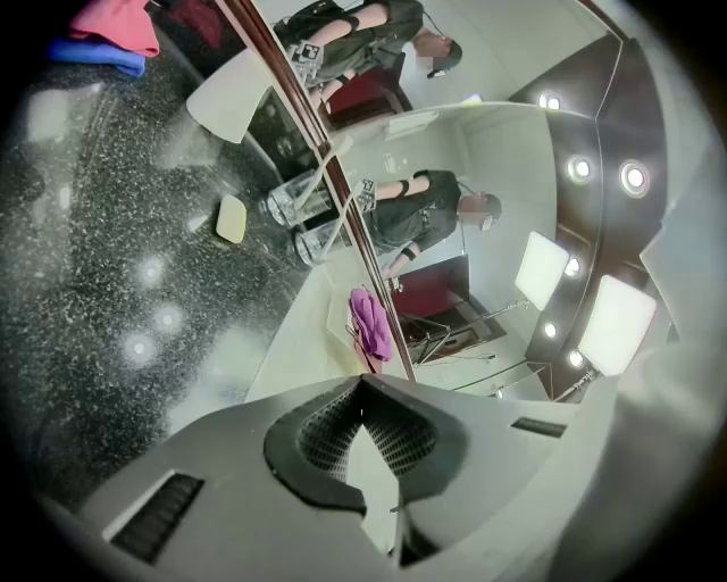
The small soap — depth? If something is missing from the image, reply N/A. 15.6 centimetres.
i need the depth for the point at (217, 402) 9.4 centimetres.
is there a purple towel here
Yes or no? Yes.
